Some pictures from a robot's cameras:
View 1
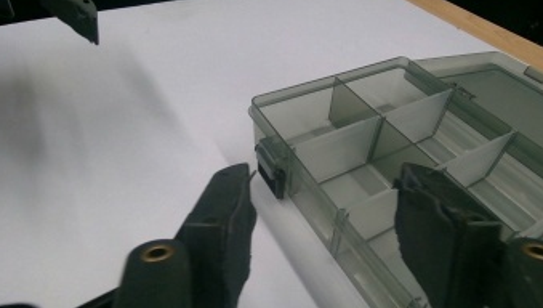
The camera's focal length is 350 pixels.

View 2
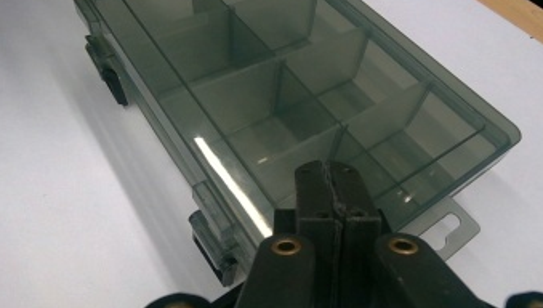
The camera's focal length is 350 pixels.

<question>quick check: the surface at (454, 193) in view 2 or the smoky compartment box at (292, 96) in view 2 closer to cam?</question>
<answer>surface at (454, 193) in view 2</answer>
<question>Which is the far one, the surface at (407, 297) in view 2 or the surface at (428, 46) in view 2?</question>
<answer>surface at (428, 46) in view 2</answer>
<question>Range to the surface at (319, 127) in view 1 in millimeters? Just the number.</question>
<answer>261</answer>
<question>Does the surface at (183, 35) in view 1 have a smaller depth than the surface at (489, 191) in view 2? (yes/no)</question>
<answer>No</answer>
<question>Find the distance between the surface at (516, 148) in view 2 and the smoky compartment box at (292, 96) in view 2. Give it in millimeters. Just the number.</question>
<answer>149</answer>
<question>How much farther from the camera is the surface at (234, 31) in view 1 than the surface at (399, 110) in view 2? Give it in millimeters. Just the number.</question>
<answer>200</answer>
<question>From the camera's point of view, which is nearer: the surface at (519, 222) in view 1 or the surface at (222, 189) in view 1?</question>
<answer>surface at (222, 189) in view 1</answer>
